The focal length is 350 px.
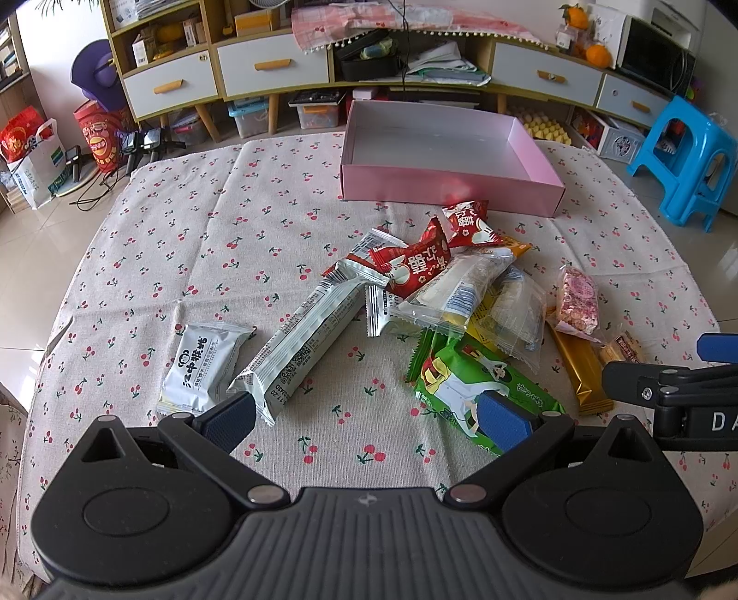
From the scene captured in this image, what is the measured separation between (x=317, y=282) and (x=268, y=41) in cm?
100.3

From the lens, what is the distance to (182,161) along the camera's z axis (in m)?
0.434

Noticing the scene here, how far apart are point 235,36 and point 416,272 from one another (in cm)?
113.6

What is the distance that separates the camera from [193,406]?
21.8 centimetres

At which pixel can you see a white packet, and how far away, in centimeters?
(203, 363), 23.2 centimeters

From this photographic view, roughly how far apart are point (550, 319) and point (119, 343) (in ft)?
1.245

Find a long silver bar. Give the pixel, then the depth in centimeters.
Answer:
(307, 335), 23.0 centimeters

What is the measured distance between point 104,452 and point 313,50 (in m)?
1.158

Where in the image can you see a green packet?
(480, 388)

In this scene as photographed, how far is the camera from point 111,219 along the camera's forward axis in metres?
0.367

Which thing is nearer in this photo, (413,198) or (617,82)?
(413,198)

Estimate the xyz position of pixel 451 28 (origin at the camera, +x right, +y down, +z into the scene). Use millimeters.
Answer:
(269, -899, 781)

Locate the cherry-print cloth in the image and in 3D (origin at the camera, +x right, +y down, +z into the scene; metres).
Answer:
[194, 240], at (-0.184, -0.078, 0.331)

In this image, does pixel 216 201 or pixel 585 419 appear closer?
pixel 585 419

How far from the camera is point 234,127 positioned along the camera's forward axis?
113.7 cm

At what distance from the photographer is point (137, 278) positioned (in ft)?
0.995

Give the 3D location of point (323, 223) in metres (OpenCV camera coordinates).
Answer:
(-0.042, -0.090, 0.333)

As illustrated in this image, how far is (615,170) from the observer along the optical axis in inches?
41.05

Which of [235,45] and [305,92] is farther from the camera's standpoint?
[305,92]

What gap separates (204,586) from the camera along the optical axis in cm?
3.4

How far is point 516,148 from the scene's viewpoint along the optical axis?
432 millimetres
